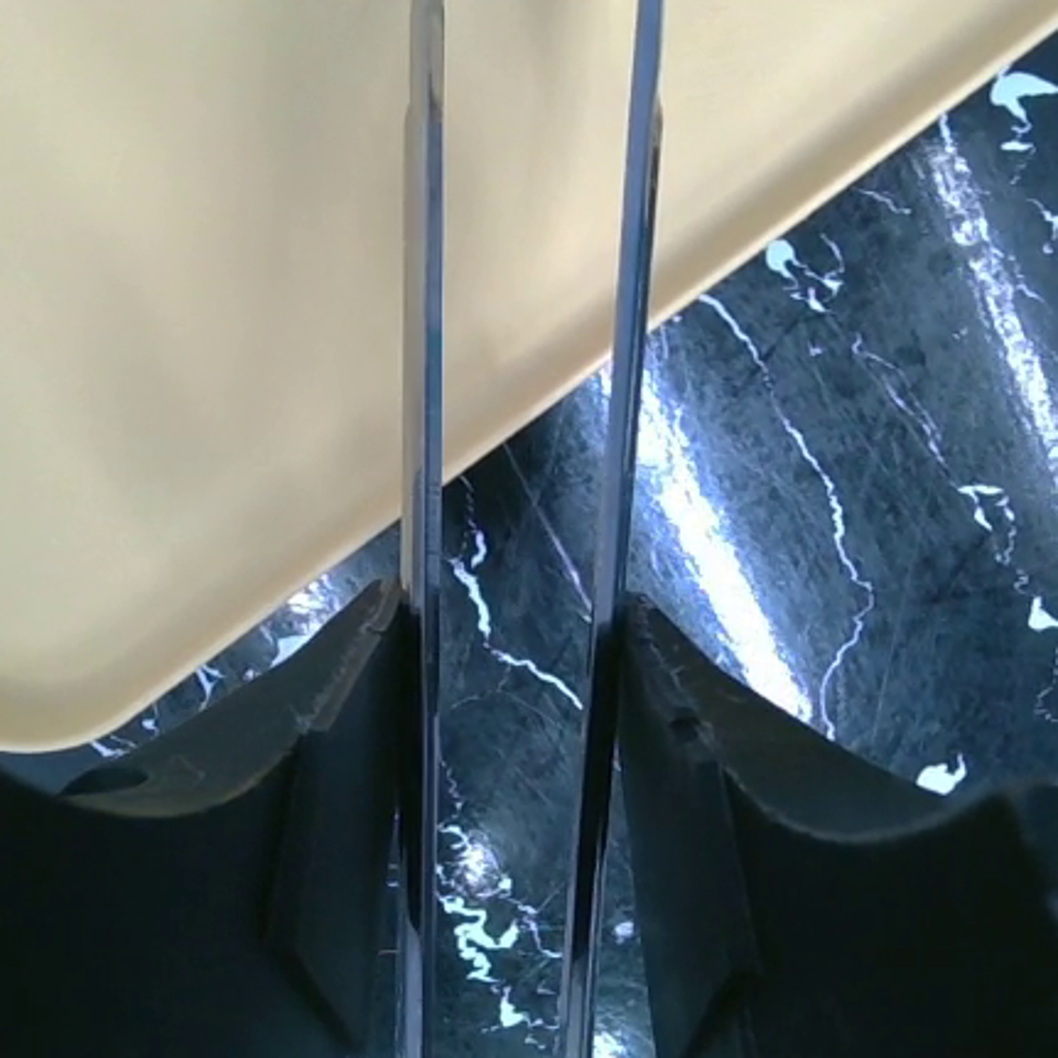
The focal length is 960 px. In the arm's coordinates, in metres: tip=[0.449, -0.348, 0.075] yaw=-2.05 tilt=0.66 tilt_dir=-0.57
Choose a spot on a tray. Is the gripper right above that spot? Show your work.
Tray: at (72, 138)
Where the gripper would land: (499, 518)
Error right in the image ≈ -0.082 m
Error up in the image ≈ 0.076 m
Image right, in the arm's axes = (cos(yaw), sin(yaw)) = (cos(-2.05), sin(-2.05)) = (-0.461, -0.887)
Image up, in the arm's axes = (-sin(yaw), cos(yaw)) = (0.887, -0.461)
Move = error right × image right + error up × image up = -0.082 × (-0.461, -0.887) + 0.076 × (0.887, -0.461) = (0.105, 0.038) m
Goal = tip + move = (0.449, -0.348) + (0.105, 0.038) = (0.554, -0.310) m
Distance to move = √(0.105² + 0.038²) = 0.112 m
Lined up (within 0.02 m)? 0.112 ≥ 0.02, so no
